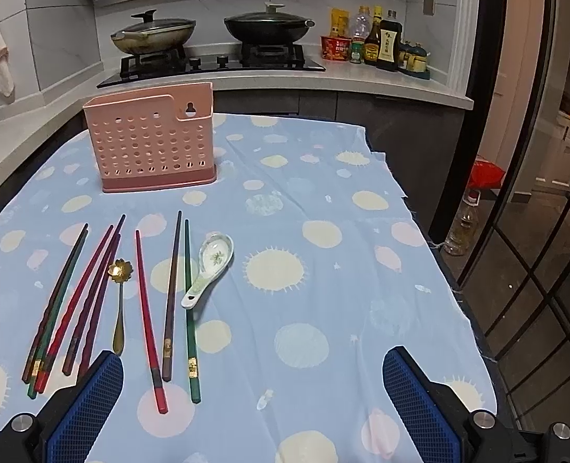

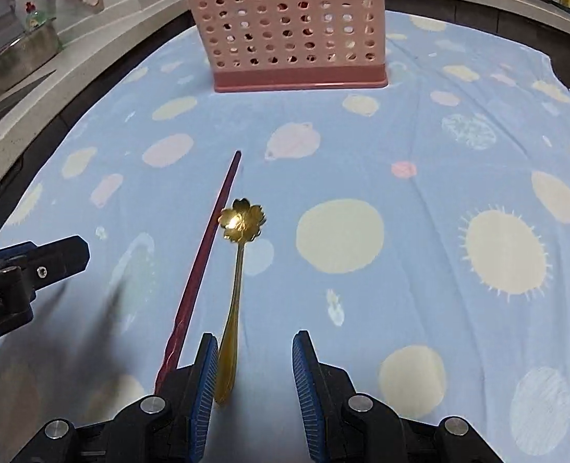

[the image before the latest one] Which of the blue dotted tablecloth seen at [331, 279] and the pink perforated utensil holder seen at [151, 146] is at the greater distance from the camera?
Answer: The pink perforated utensil holder
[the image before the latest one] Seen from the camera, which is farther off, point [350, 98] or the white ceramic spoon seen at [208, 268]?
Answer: Point [350, 98]
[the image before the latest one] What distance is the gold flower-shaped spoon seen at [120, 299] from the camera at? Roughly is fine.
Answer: 30 centimetres
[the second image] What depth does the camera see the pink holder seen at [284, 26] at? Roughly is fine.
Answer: 26 centimetres
